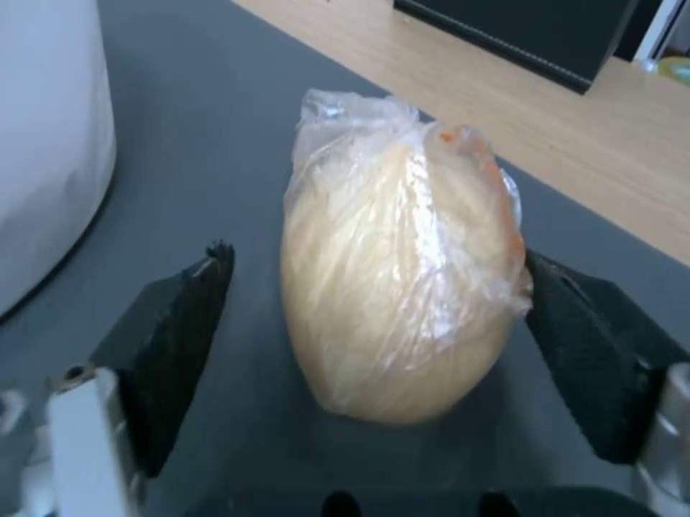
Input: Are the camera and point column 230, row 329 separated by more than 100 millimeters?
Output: yes
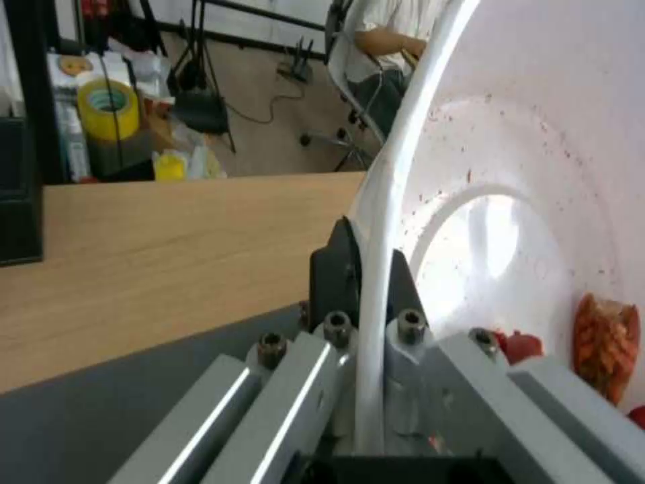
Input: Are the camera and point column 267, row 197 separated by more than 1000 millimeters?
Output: no
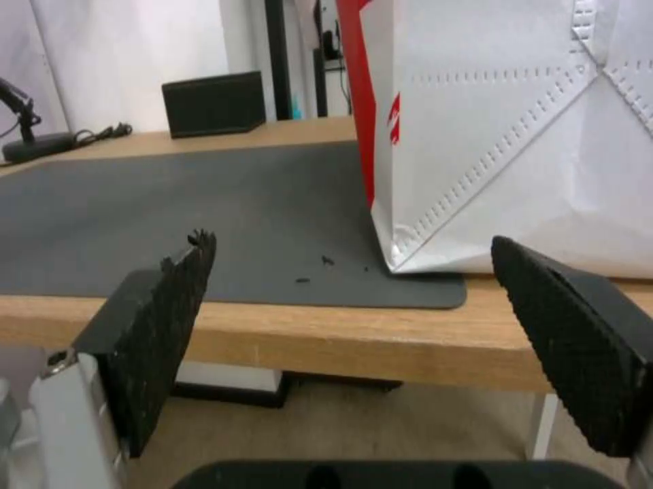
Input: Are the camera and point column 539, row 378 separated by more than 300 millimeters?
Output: no
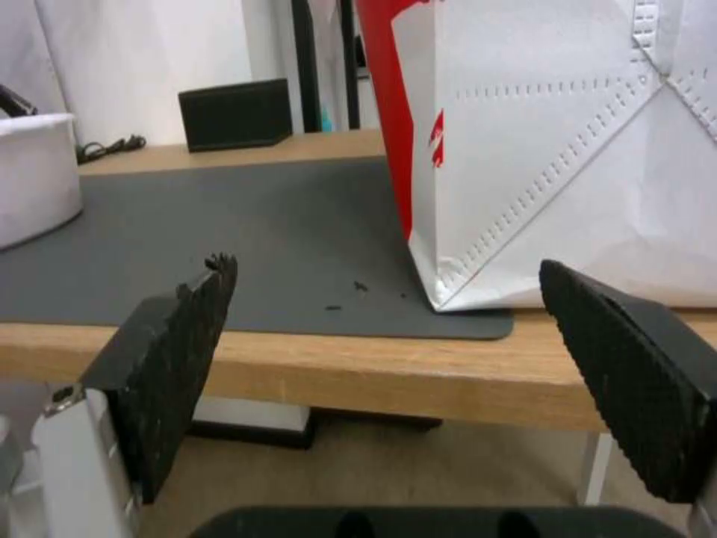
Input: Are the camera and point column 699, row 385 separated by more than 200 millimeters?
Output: no
